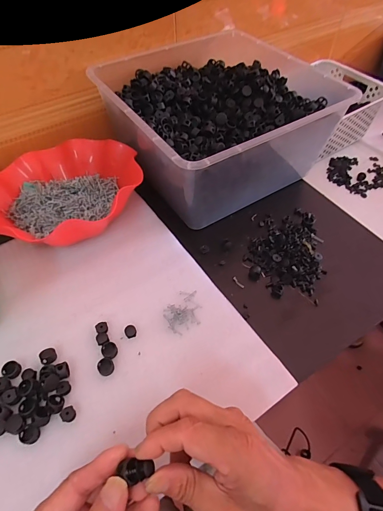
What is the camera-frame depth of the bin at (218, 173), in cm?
51.3
